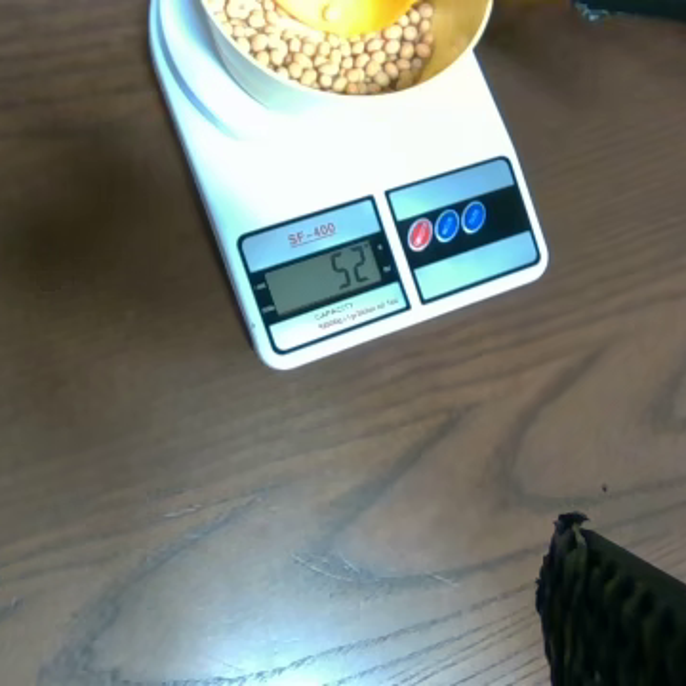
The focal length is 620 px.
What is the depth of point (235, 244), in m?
0.269
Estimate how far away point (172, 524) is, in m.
0.268
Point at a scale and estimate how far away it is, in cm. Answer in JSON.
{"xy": [376, 225], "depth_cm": 28.2}
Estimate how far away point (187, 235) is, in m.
0.289
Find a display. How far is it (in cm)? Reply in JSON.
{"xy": [338, 273], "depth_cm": 28.0}
